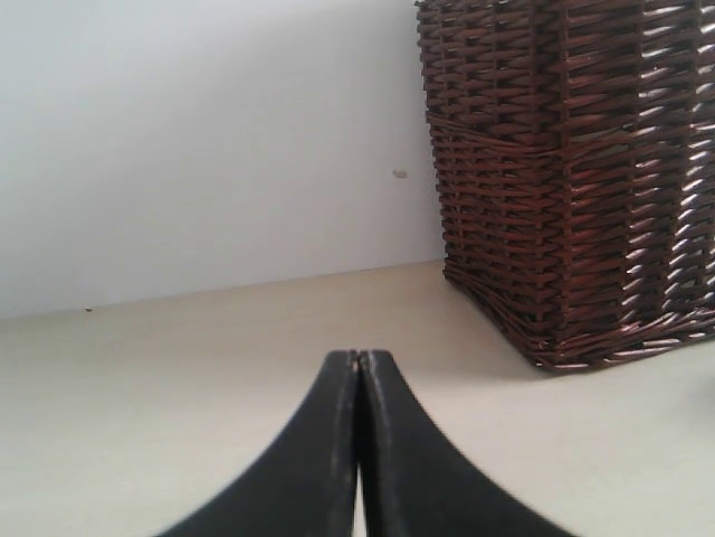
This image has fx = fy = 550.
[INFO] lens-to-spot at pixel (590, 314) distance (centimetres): 45
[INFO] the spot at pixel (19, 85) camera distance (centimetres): 62
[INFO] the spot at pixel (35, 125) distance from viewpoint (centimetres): 63
